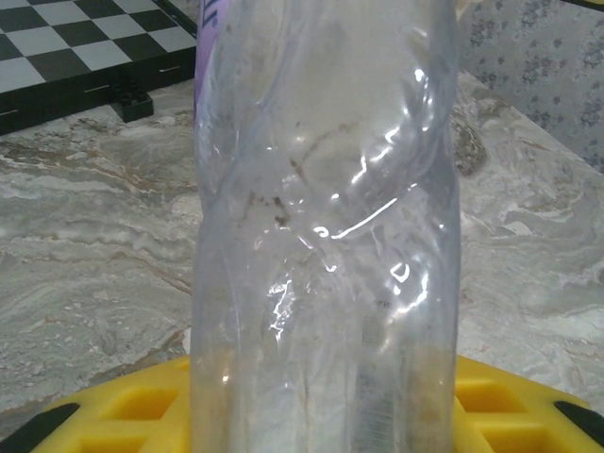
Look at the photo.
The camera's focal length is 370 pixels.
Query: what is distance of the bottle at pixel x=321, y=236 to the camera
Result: 2.6 in
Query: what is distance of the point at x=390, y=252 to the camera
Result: 2.6 in
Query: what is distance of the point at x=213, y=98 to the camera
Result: 3.0 in
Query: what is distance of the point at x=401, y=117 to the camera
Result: 2.8 in
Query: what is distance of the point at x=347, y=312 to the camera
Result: 2.4 in
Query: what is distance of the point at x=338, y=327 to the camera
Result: 2.4 in
